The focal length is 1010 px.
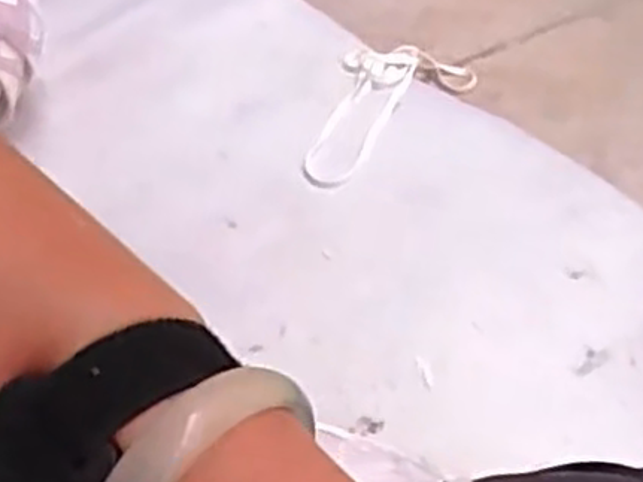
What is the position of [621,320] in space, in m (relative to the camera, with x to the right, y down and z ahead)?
(0.274, 0.072, 0.894)

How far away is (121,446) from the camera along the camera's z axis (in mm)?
218

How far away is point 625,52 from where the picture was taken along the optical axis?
1.176m

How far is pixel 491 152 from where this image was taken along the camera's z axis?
1050mm

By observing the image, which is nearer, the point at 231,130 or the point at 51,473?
the point at 51,473

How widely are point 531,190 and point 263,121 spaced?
330 millimetres

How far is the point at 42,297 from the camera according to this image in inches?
9.44

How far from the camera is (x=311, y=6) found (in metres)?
1.246

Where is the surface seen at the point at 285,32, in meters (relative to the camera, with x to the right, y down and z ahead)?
(-0.040, -0.252, 1.225)

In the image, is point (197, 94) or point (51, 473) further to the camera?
point (197, 94)

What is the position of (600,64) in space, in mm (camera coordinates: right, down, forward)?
(330, -208, 1155)

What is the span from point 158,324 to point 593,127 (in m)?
0.906

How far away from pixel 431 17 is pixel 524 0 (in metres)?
0.127

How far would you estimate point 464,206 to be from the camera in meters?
1.008

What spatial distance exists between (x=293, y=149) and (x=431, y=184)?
17.3 centimetres

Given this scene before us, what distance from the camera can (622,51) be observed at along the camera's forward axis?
1.178 metres

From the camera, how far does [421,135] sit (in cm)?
108.7

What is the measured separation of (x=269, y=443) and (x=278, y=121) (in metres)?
0.955

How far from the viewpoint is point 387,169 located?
3.488 feet

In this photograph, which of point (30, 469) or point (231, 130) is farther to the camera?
point (231, 130)

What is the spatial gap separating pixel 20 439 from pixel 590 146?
2.965 feet
